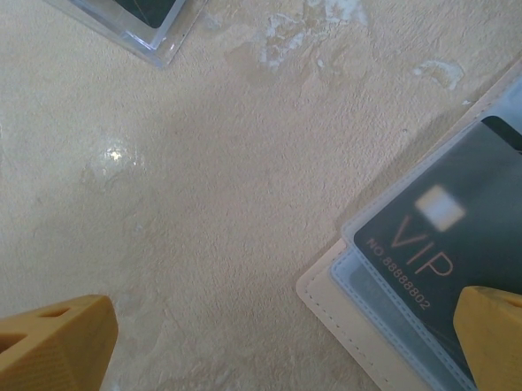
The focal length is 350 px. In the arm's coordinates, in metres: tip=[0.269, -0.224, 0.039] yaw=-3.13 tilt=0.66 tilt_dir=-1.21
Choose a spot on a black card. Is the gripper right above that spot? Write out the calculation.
Black card: pixel (480, 219)
Going straight down, the gripper lands at: (301, 291)
Error right in the picture ≈ 0.053 m
Error up in the picture ≈ 0.023 m
Picture right, in the arm's axes = (cos(yaw), sin(yaw)) = (cos(-3.13), sin(-3.13)) = (-1.000, -0.012)
Picture up, in the arm's axes = (-sin(yaw), cos(yaw)) = (0.012, -1.000)
Move = error right * picture right + error up * picture up = 0.053 * (-1.000, -0.012) + 0.023 * (0.012, -1.000) = (-0.053, -0.024) m
New position = tip + move = (0.269, -0.224) + (-0.053, -0.024) = (0.216, -0.248) m
Length of the move = sqrt((-0.053)^2 + (-0.024)^2) = 0.058 m
Lined up (within 0.02 m)? 0.058 >= 0.02, so no
